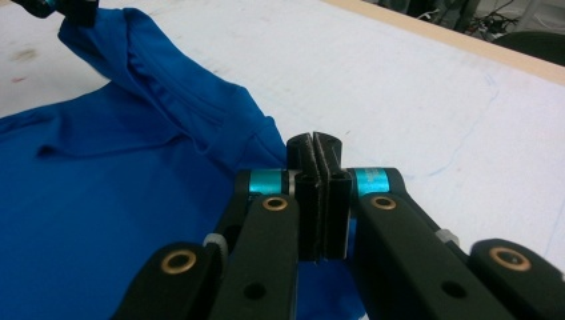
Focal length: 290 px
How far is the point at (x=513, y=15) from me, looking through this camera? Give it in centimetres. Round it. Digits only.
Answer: 163
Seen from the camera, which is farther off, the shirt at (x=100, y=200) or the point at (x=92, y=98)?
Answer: point at (x=92, y=98)
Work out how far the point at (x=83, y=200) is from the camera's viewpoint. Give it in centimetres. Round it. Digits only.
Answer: 20
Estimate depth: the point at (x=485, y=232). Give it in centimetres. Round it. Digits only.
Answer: 18
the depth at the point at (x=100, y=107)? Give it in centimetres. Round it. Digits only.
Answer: 26
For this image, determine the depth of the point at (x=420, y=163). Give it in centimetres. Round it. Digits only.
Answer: 22
